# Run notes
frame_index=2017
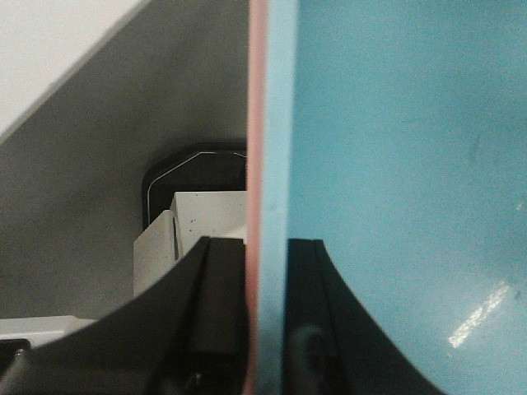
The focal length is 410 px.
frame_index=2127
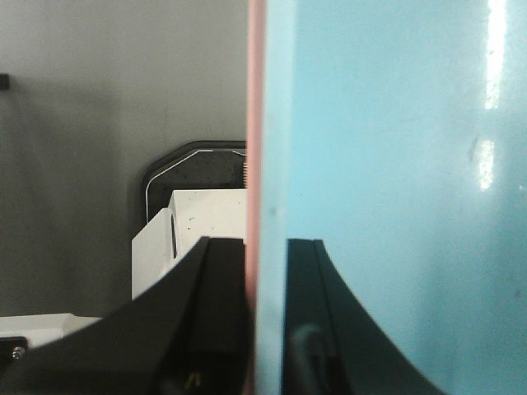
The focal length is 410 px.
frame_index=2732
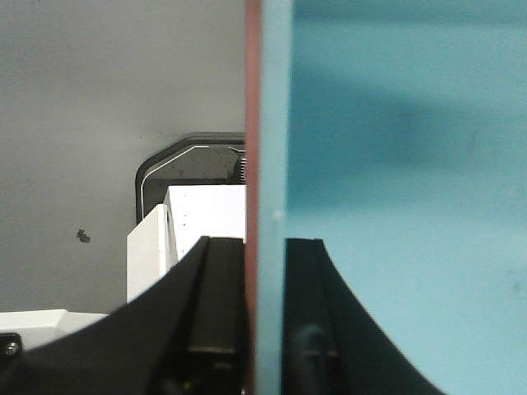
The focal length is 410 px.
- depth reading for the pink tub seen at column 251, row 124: 9 centimeters
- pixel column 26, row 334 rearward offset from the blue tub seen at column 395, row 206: 35 centimeters
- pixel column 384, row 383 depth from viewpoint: 6 centimeters
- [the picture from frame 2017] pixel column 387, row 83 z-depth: 18 centimeters
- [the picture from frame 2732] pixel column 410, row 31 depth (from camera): 18 centimeters
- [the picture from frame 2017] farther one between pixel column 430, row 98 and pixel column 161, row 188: Pixel column 161, row 188
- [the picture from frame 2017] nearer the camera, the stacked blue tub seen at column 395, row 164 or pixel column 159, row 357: Pixel column 159, row 357
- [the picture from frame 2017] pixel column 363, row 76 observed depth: 17 centimeters
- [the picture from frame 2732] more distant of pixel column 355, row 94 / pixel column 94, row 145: Pixel column 94, row 145
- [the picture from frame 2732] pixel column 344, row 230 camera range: 19 centimeters
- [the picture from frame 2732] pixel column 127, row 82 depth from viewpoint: 99 centimeters
